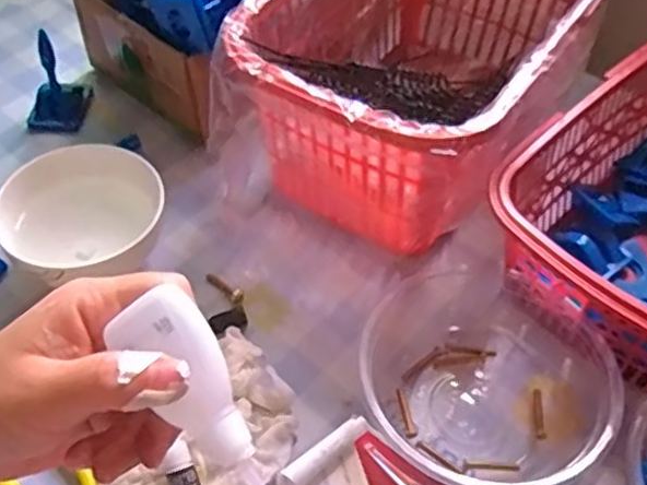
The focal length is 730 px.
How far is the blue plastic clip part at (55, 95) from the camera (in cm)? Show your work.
Edge pixels: (43, 28), (31, 132)
Real size ≈ 6.9 cm
Apparent size = √((43 − 31)² + (132 − 28)²) = 105 px
Depth = focal length × real size ÷ apparent size = 730 × 6.9 ÷ 105 = 48.0 cm
